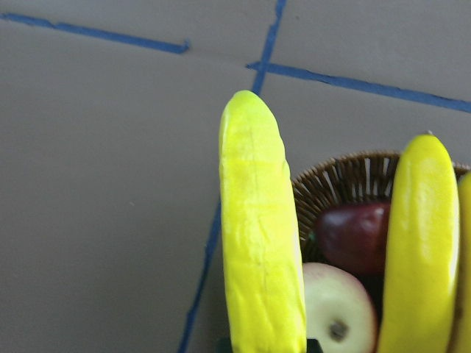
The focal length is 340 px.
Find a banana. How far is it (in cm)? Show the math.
Position in the image: (263, 284)
Edge pixels: (222, 225), (296, 220)
Size in pixels = sqrt((296 - 222)**2 + (225 - 220)**2) = 74 px
Real size ~ 2.9 cm
Depth = focal length * real size / size in pixels = 340 * 2.9 / 74 = 13.3 cm
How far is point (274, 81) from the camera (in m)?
0.35
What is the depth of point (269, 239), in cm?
12.8
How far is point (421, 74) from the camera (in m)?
0.32
